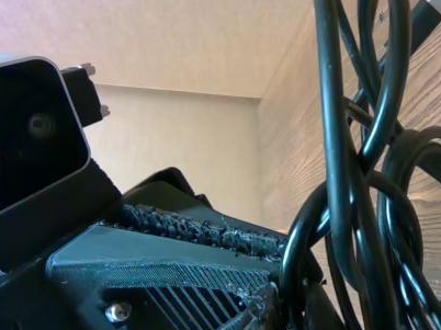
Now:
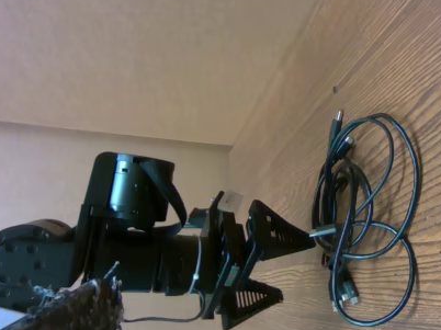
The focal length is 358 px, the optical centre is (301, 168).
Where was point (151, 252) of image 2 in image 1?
moved
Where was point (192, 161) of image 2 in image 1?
[219, 118]
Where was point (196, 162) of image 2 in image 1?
[223, 119]
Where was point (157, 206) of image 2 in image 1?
moved
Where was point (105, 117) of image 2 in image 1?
[131, 70]
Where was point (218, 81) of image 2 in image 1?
[246, 24]
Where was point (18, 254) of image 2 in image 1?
moved
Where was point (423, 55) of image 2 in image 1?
out of view
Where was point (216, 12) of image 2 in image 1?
out of view
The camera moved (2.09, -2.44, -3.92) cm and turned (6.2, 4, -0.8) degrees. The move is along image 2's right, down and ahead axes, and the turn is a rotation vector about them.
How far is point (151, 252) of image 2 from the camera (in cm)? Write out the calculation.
Same point in image 1: it moved, so can't triangulate
Depth by eye ≈ 32.4 cm
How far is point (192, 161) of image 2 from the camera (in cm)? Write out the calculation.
Same point in image 1: (219, 118)
Lens distortion: small
Corrected for the turn = (219, 118) rotated by (-6.2, -4, 0.8) degrees = (194, 155)
Parallax in y = 155 − 161 = -6 px, too small to triangulate
Depth by eye ≈ 108.9 cm
